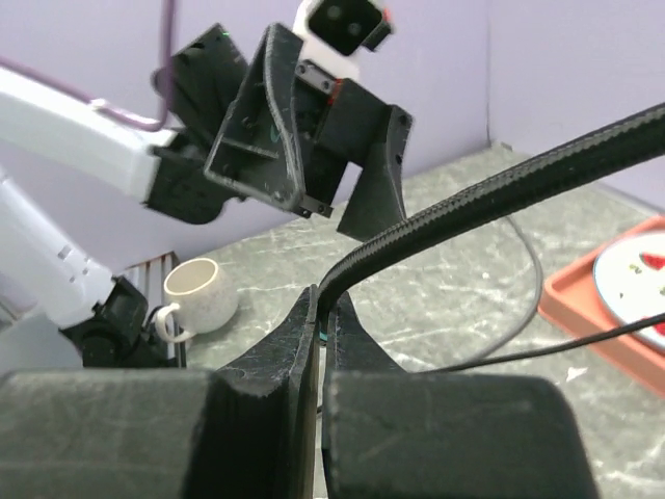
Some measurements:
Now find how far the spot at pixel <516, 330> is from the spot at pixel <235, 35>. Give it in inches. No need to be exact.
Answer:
24
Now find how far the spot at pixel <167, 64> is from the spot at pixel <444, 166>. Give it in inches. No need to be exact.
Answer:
26
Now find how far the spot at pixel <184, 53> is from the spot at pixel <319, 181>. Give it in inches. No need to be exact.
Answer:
5
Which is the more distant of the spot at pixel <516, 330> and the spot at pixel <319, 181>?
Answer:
spot at pixel <516, 330>
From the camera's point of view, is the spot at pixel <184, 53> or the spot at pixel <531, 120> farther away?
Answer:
spot at pixel <531, 120>
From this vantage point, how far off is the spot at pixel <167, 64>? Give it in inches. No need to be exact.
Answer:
12
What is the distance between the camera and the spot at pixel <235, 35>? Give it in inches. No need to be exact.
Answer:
26
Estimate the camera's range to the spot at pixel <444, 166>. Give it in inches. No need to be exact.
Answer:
34
